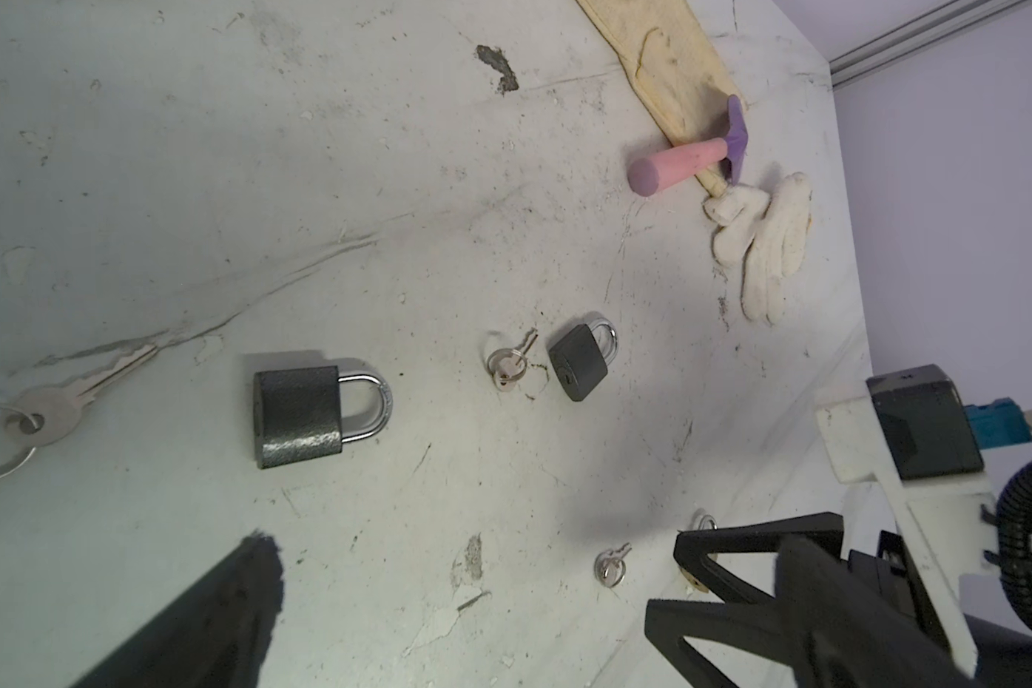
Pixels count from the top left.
Question: Does the larger padlock at pixel (x=296, y=395) lie within pixel columns 0 to width / 2?
Answer: yes

Question: Between the claim that the smaller silver key at pixel (x=54, y=405) is further left than the square black metal padlock at pixel (x=577, y=358) and the claim that the square black metal padlock at pixel (x=577, y=358) is further left than the smaller silver key at pixel (x=54, y=405), which is mistaken, the second claim or the first claim?
Answer: the second claim

Question: Turning the photo upside down by spinning it 180 degrees, on which side would the larger padlock at pixel (x=296, y=395) appear, right or left?
Answer: right

Question: If you listed the objects in the order a Hebrew reader scans a line, which comes last, the square black metal padlock at pixel (x=577, y=358) or the smaller silver key at pixel (x=54, y=405)?
Answer: the smaller silver key

Question: Would the smaller silver key at pixel (x=54, y=405) need a longer hook than the square black metal padlock at pixel (x=577, y=358) to pull it in to the camera?
Answer: no

